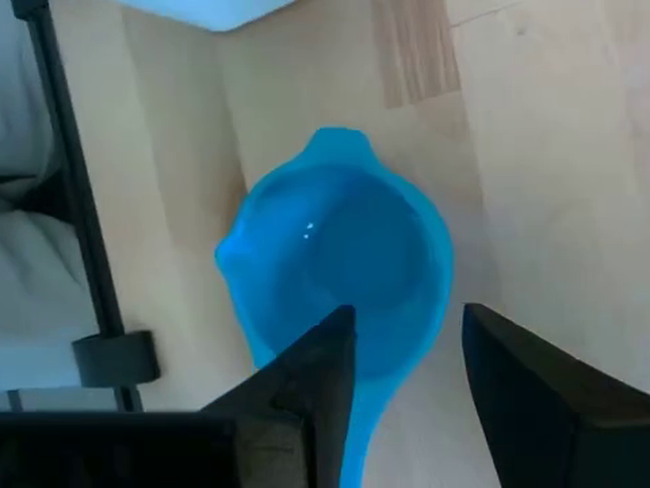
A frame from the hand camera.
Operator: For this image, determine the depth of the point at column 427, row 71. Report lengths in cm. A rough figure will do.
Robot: Approximately 15 centimeters.
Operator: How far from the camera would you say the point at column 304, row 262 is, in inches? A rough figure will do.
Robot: Approximately 7 inches.
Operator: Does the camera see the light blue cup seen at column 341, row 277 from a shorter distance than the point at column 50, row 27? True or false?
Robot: True.
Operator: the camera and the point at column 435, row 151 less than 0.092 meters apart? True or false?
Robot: False.
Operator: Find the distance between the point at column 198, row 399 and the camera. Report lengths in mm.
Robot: Approximately 231 millimeters.
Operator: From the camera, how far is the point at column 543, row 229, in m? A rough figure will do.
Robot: Approximately 0.14 meters.
